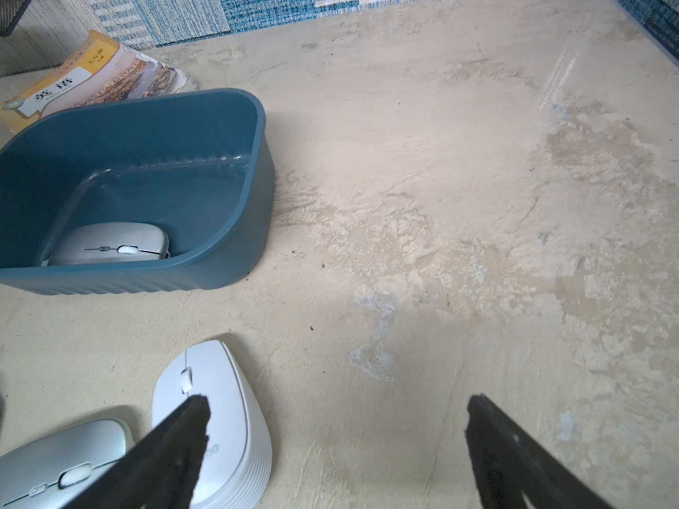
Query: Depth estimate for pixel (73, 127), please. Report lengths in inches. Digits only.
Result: 11.0
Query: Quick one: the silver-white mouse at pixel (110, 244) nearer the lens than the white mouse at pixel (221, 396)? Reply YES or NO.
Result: NO
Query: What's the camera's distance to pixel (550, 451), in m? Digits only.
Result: 0.162
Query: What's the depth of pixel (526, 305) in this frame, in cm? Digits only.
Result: 19.9
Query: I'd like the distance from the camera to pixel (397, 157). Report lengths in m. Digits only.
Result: 0.277
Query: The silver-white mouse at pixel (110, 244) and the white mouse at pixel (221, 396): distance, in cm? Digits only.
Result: 16.1
